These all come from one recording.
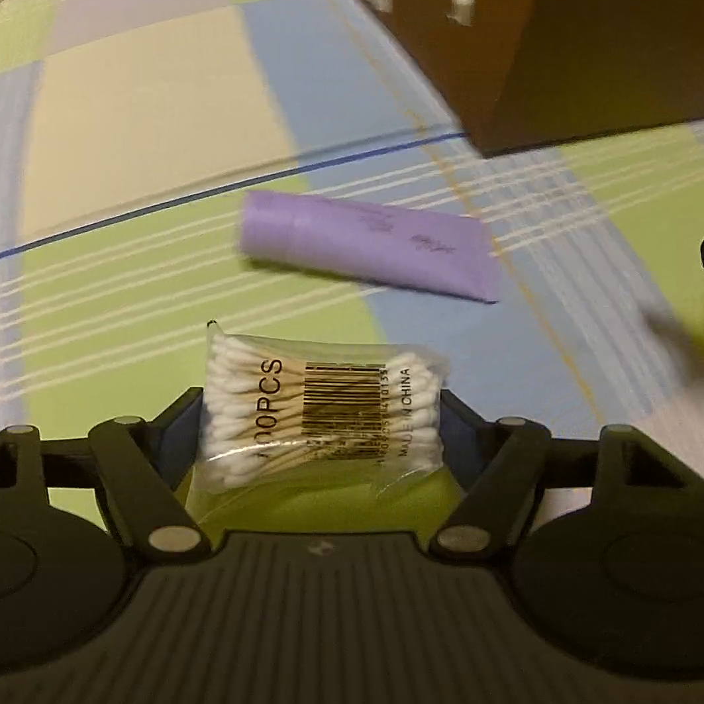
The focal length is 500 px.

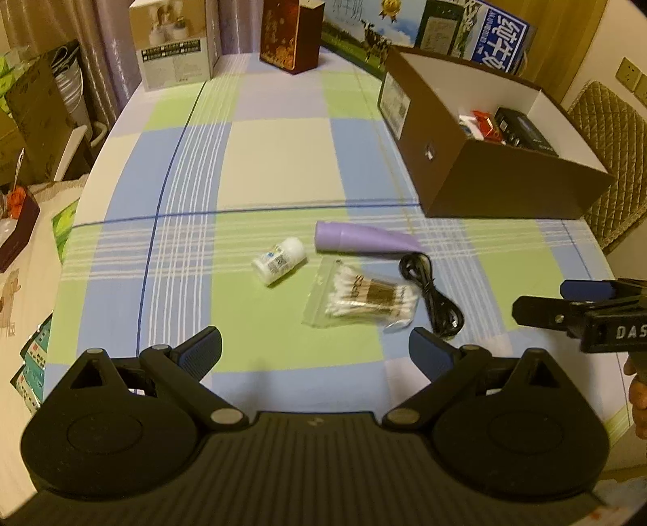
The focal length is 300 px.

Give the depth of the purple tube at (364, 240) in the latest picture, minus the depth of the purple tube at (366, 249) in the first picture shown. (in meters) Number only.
0.098
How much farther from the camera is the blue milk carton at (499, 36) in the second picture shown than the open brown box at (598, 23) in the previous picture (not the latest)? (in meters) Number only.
0.222
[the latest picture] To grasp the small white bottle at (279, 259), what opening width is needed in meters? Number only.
0.026
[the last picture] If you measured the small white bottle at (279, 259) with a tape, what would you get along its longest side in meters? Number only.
0.049
